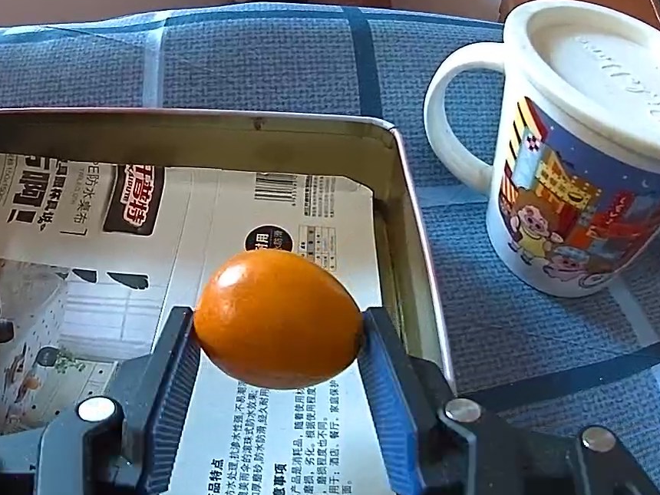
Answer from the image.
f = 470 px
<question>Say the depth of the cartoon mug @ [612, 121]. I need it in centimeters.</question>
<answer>About 10.9cm.</answer>
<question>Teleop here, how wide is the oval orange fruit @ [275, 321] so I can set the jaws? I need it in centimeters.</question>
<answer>About 4.0cm.</answer>
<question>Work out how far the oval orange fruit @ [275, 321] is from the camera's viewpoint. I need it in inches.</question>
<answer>About 4.1in.</answer>
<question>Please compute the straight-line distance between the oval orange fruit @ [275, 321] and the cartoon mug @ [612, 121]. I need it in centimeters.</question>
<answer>About 10.9cm.</answer>
